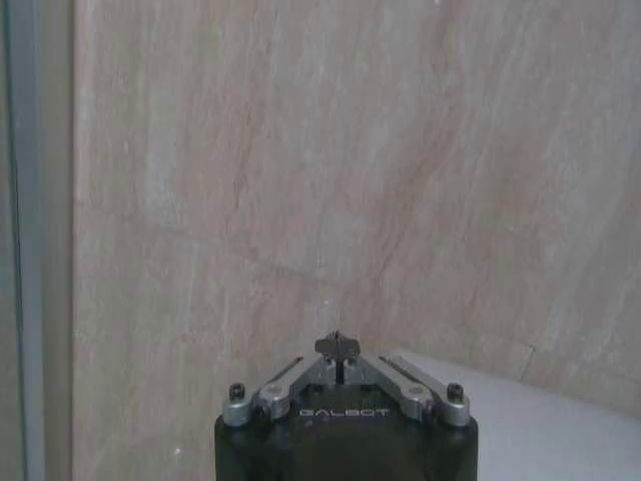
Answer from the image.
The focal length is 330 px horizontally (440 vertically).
The distance of the surface at 200,391 from the surface at 562,308 is about 47.0cm.
Of the surface at 599,403 and the surface at 396,139, the camera is closer to the surface at 396,139.
By my estimate, the surface at 200,391 is 43.7cm from the camera.
The distance separating the surface at 599,403 and the surface at 352,326 is roughly 34.6cm.
The distance from the camera to the surface at 352,326 is 41.0cm.
The surface at 562,308 sits 40.2cm from the camera.
By my estimate, the surface at 215,282 is 39.7cm from the camera.
